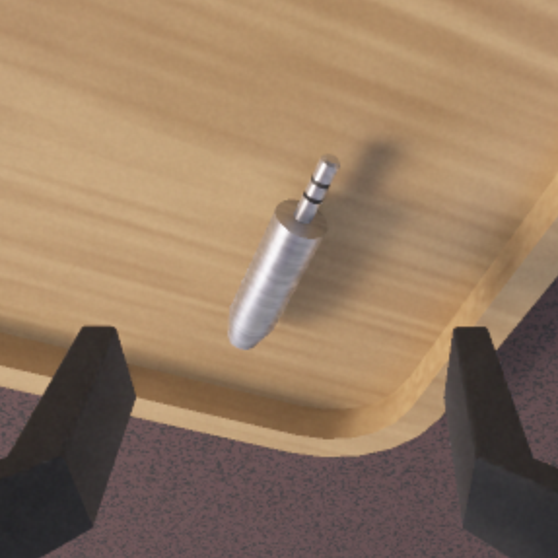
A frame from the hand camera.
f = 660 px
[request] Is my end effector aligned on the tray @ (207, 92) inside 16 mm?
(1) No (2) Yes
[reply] (1)
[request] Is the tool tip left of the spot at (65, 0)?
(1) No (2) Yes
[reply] (1)
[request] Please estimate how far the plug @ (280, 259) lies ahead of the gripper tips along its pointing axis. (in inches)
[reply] 0.7 in
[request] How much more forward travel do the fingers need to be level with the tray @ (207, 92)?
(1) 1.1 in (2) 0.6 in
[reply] (1)
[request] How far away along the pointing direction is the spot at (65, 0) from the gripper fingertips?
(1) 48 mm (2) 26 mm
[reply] (2)
